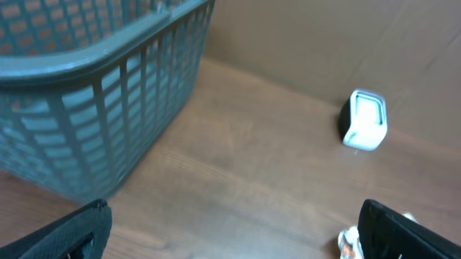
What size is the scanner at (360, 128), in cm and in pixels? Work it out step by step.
Physical size ≈ 15.0 cm
Edges: (356, 148), (370, 92)
Size in the image = √((370 − 356)² + (148 − 92)²) = 58 px
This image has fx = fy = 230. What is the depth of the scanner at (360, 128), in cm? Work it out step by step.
Depth = focal length × physical size ÷ size in the image = 230 × 15.0 ÷ 58 = 59.5 cm
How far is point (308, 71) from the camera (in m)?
0.673
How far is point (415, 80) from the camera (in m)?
0.598
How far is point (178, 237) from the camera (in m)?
0.353
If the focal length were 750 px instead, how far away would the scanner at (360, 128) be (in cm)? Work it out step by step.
Depth = focal length × physical size ÷ size in the image = 750 × 15.0 ÷ 58 = 194.0 cm
